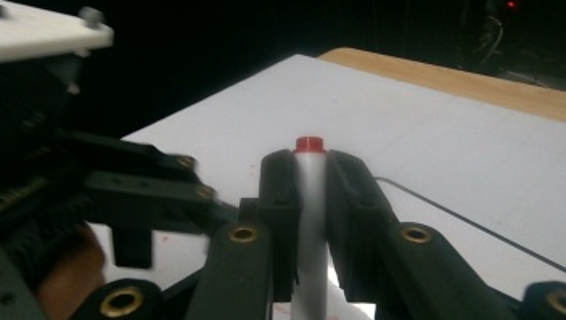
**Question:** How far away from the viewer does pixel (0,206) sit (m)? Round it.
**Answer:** Depth: 0.10 m.

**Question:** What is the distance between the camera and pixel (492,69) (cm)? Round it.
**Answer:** 176 cm or so.

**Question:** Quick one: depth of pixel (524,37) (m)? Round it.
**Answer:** Approximately 1.60 m.

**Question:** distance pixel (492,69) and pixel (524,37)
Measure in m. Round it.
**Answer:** Close to 0.20 m.

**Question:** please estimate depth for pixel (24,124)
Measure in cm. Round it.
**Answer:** Around 10 cm.

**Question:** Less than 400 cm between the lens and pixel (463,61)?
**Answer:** Yes

